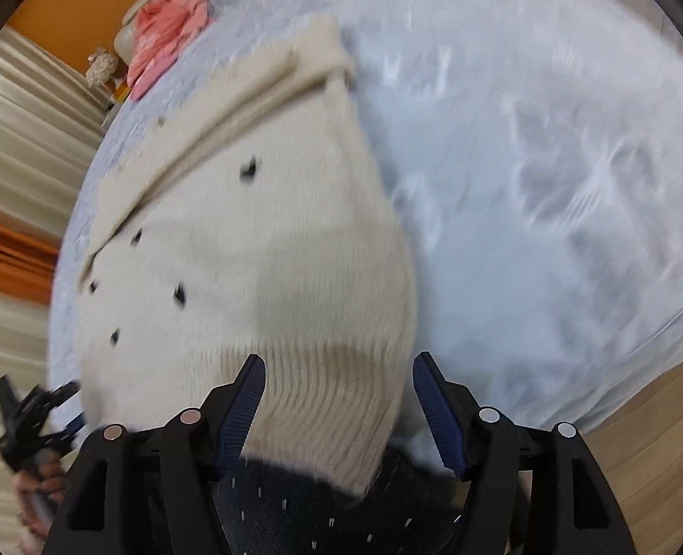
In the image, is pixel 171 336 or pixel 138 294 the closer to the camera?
pixel 171 336

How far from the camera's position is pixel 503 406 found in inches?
4.50

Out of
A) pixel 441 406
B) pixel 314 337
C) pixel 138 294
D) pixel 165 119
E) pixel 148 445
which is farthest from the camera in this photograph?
pixel 165 119

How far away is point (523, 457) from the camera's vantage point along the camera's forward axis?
0.057m

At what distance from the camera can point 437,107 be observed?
0.181m

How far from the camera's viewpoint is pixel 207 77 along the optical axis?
407mm

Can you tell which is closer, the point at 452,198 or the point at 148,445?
the point at 148,445

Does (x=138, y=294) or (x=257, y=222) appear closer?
(x=257, y=222)

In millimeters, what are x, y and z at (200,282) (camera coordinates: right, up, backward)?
(-108, -3, -202)

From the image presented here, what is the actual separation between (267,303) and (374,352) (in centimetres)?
7.5

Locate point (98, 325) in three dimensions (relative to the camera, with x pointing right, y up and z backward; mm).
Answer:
(-334, -61, -283)

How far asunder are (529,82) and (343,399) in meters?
0.273

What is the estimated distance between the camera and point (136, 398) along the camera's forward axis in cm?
20.2

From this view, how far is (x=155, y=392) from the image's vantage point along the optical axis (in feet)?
0.629

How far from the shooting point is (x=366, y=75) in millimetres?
222

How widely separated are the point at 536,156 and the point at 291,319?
188 millimetres

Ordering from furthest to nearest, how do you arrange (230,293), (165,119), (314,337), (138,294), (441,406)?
(165,119) > (138,294) > (230,293) > (314,337) > (441,406)

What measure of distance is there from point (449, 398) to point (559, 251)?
4.27 inches

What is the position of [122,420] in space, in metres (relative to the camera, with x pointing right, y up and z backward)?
(-0.226, -0.144, -0.202)

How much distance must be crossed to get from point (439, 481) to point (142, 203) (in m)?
0.416

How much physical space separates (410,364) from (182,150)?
342mm

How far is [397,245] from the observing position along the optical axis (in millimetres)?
156

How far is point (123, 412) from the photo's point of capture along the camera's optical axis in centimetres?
20.5
